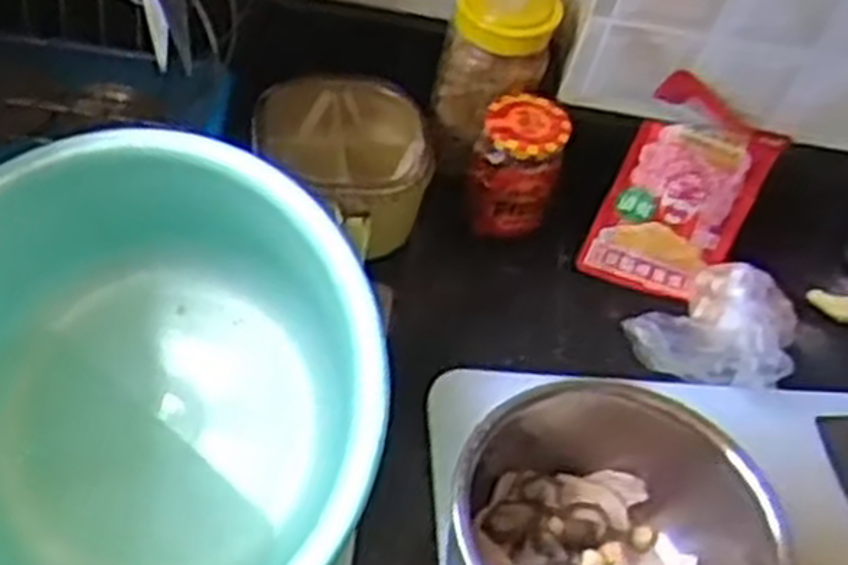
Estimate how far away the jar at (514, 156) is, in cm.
90.0
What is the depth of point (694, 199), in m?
0.881
